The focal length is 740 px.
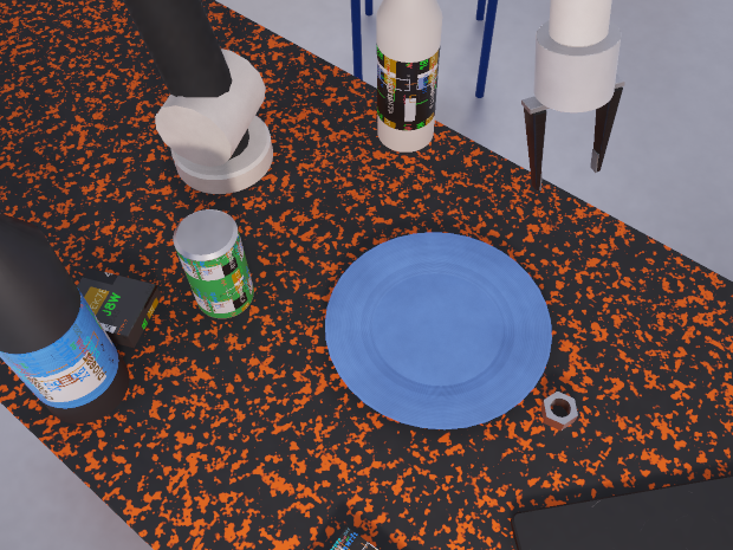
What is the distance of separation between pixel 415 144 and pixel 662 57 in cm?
175.7

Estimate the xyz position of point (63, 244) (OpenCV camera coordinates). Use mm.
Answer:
(-369, -37, 902)

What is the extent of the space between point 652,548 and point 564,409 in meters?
0.154

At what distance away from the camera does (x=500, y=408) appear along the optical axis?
0.756m

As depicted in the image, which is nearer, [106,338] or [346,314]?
[106,338]

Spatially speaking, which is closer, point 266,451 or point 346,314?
point 266,451

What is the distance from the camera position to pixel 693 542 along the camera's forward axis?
680 mm

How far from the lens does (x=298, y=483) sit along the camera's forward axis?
732 mm

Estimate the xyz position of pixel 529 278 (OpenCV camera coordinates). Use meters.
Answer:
(0.187, 0.004, 0.844)

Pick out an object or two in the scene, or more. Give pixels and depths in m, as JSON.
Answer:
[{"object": "bottle", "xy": [408, 46], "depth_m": 0.833}, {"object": "nut", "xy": [565, 405], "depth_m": 0.763}, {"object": "can", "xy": [214, 263], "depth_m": 0.746}, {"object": "plate", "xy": [438, 330], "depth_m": 0.820}]

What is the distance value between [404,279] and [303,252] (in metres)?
0.129

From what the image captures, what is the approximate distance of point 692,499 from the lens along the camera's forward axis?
0.702m

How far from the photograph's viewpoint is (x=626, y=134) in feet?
7.179

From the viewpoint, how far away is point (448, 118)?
2.237m

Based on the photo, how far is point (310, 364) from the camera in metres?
0.804

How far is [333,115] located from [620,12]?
1.879m

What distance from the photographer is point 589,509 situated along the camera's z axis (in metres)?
0.699
